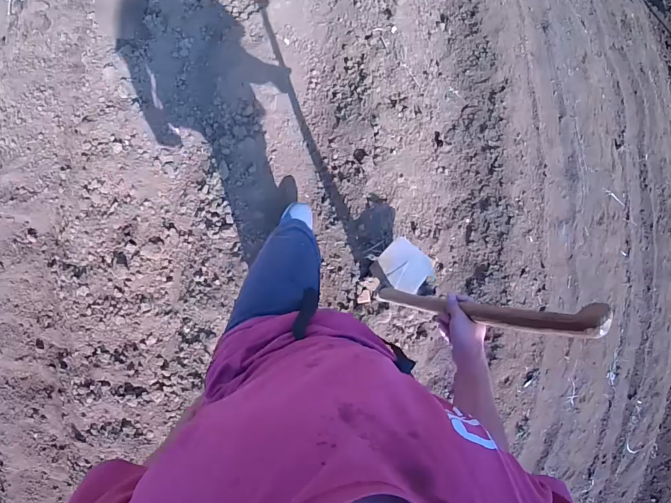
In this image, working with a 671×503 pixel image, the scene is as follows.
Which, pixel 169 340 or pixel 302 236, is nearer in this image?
pixel 302 236

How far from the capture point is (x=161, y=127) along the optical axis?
1.344m

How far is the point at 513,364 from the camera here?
4.719ft

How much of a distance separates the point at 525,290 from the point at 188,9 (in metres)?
1.750

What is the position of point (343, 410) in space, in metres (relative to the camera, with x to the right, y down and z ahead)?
(0.008, 0.112, 0.270)

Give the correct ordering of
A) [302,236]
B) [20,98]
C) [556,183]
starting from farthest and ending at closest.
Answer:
[556,183] > [20,98] > [302,236]

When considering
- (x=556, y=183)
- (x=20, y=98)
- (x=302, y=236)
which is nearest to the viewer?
(x=302, y=236)

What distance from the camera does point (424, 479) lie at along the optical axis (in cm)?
20.2

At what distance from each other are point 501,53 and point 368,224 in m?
0.975

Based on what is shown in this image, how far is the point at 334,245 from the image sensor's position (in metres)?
1.406

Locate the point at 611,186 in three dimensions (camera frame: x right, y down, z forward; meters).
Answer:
(1.317, -0.302, 1.543)

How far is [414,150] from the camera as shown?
1.473m

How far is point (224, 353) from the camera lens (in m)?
0.548

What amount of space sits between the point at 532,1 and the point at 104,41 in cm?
196.6

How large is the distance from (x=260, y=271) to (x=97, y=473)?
47.4cm

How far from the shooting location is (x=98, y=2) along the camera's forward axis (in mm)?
1278

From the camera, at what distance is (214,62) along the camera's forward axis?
133.1cm

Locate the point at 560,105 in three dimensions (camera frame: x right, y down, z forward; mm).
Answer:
(1061, -660, 1554)

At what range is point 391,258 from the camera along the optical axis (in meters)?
1.279

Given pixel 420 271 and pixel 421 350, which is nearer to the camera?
pixel 420 271

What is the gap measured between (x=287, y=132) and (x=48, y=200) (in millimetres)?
979

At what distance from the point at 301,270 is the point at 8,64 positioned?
1533 mm
